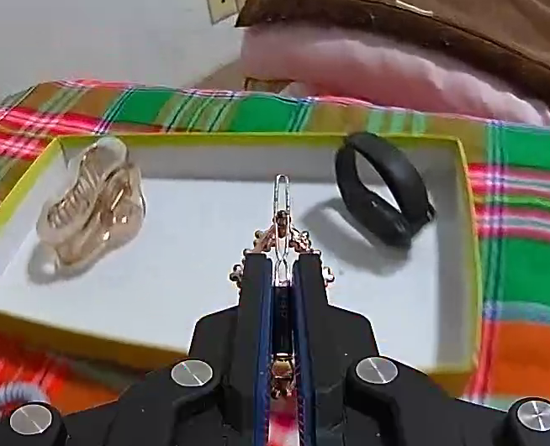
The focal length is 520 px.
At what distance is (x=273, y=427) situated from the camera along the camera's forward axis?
0.715 ft

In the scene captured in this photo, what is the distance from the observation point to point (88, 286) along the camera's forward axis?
288mm

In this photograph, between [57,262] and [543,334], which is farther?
[57,262]

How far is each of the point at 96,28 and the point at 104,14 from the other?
0.037m

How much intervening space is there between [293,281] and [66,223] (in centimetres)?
21.0

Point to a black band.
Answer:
[382,199]

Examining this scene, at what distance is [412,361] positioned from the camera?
8.94 inches

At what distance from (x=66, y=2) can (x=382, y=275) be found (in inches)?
37.68

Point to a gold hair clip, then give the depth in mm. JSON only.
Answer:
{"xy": [281, 228], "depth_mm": 147}

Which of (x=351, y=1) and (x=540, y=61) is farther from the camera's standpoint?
(x=351, y=1)

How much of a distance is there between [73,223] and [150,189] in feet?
0.246

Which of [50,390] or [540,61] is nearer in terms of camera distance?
[50,390]

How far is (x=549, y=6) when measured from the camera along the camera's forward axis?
490mm

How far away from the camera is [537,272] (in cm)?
24.8

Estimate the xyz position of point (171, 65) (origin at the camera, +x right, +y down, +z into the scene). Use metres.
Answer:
(-0.256, -0.381, 1.205)

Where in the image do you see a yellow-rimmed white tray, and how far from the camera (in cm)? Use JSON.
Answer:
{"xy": [457, 241], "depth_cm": 26.1}

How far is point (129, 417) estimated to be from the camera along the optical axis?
0.237 ft

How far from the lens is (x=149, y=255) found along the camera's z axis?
300 mm

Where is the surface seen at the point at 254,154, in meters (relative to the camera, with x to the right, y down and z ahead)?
(-0.013, -0.043, 0.325)

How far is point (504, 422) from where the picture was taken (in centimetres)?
7.3
